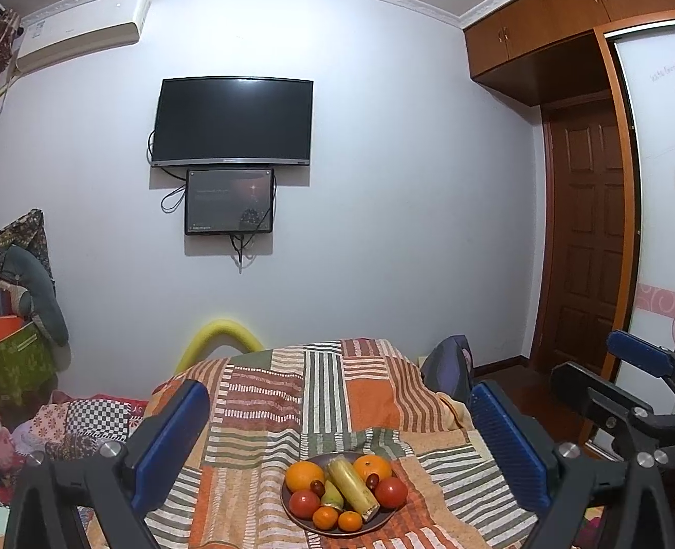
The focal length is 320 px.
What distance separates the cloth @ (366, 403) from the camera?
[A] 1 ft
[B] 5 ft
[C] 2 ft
C
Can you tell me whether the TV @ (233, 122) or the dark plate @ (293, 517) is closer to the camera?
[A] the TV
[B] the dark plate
B
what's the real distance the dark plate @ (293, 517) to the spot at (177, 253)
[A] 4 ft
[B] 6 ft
A
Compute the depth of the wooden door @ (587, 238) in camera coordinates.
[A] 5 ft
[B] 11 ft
A
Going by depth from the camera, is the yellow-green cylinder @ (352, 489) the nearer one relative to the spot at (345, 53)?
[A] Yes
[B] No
A
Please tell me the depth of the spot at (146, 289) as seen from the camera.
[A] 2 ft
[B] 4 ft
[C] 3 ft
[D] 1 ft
B
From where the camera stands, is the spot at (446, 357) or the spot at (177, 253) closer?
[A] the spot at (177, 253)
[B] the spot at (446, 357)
A
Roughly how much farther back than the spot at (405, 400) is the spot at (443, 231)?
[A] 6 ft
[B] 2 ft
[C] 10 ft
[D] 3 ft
D
